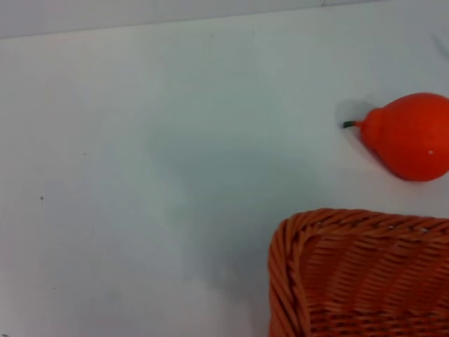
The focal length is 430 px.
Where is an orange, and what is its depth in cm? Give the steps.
Position in the image: (410, 135)
Opposite edges: (396, 100), (396, 175)
Span in the image = 175 − 100 = 75 px
Actual span ≈ 6.8 cm
Distance = focal length × actual span ÷ span in the image = 430 × 6.8 ÷ 75 = 39.0 cm
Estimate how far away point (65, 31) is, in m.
0.37
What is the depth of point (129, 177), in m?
0.31
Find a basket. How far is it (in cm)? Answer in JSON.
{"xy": [358, 274], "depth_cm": 27.3}
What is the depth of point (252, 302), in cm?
28.2
